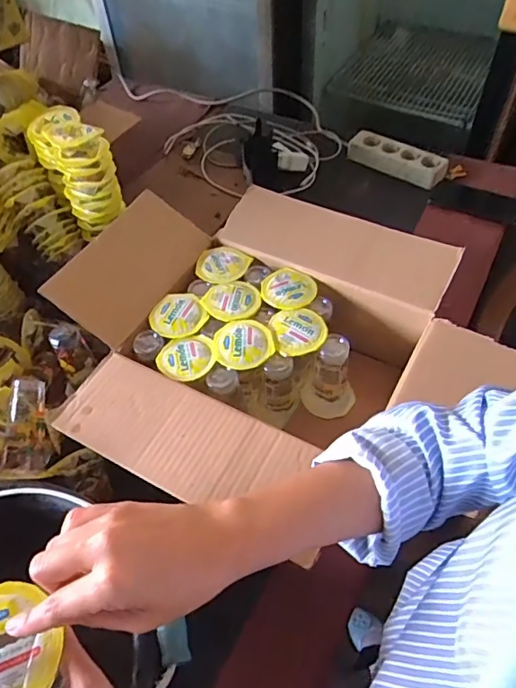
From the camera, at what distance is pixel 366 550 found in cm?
37.7

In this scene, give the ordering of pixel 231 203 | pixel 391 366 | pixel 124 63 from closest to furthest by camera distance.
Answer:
pixel 391 366 → pixel 231 203 → pixel 124 63

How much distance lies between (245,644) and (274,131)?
3.224 feet

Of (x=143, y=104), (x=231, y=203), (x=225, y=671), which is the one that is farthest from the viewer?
(x=143, y=104)

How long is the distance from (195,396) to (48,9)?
84.62 inches

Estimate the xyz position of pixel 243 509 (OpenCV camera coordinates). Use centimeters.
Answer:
(-0.9, 10.2, 30.9)

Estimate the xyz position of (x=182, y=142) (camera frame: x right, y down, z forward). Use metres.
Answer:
(-0.167, -0.444, 1.140)

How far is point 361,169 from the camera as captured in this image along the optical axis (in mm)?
1100

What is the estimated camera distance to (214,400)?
23.10 inches

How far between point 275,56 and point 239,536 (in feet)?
3.96

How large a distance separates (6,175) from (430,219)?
0.74 meters

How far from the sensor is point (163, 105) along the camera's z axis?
1276 mm

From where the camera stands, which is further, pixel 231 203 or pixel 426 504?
pixel 231 203

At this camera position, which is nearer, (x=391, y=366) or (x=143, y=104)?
(x=391, y=366)

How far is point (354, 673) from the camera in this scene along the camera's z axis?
1071 millimetres

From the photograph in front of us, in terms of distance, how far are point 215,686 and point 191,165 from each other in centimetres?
93.9

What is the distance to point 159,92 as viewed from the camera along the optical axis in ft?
4.13

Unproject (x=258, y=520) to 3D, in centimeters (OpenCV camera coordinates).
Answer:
(0.0, 10.7, 30.5)

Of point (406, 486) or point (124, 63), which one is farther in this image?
point (124, 63)

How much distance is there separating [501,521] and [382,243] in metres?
0.54

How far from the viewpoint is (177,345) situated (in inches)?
25.67

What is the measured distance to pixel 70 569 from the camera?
269 mm

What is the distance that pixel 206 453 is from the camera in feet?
1.82
